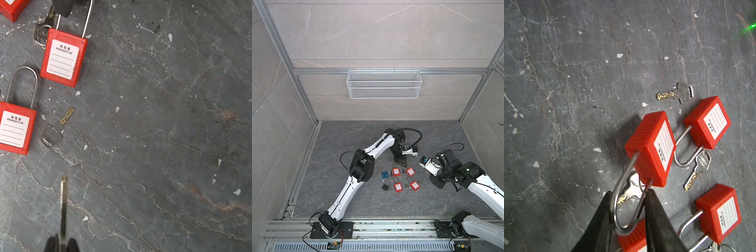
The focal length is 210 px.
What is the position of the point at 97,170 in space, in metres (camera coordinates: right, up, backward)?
(-0.035, -0.050, -0.250)

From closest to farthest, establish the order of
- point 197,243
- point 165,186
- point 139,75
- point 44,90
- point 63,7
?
point 63,7 < point 44,90 < point 139,75 < point 165,186 < point 197,243

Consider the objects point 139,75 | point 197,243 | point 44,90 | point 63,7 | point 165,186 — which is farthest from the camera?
point 197,243

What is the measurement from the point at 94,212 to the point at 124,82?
150mm

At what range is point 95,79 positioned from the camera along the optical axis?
0.805 ft

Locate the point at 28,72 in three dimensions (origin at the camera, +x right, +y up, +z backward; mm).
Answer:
(-105, 55, -212)

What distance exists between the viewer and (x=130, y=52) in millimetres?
263

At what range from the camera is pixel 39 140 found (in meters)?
0.219

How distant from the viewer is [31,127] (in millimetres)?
197

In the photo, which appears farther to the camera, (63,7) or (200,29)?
(200,29)

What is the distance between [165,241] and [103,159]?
12.9cm

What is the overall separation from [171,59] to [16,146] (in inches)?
8.23

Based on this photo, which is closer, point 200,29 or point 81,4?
point 81,4

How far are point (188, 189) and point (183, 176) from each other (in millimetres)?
18

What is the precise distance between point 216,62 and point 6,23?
0.854ft

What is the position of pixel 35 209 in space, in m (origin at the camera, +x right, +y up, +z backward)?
(-0.101, -0.088, -0.220)

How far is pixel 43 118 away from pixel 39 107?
13 millimetres

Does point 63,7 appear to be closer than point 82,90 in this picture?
Yes

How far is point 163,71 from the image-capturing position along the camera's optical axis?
11.10 inches

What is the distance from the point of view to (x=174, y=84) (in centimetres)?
28.9

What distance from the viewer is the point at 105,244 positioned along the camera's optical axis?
0.846 ft

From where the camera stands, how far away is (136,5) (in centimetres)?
26.4

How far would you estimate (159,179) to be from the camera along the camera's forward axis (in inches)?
11.23
